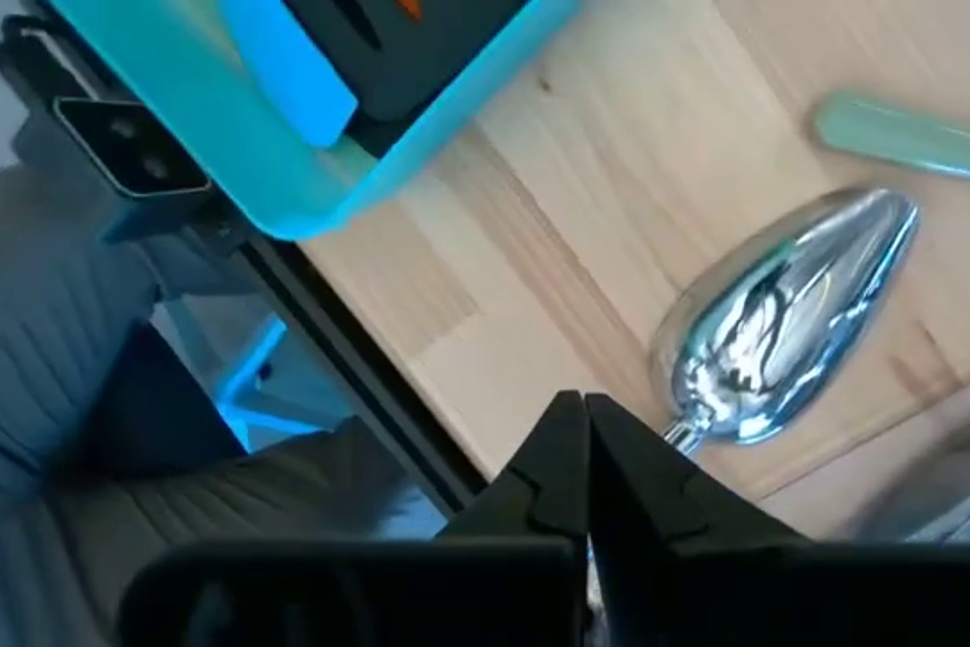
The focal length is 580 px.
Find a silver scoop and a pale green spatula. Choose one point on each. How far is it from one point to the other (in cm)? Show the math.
Silver scoop: at (791, 315), depth ≈ 21.9 cm
Pale green spatula: at (958, 148), depth ≈ 20.3 cm
Gap across the image ≈ 7.9 cm
Depth gap = 21.9 − 20.3 = 1.6 cm
Total distance = √(gap across the image² + depth gap²) = √(7.9² + 1.6²) = 8.1 cm
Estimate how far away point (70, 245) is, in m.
0.571
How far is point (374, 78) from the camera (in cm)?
20.8
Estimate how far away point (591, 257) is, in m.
0.237
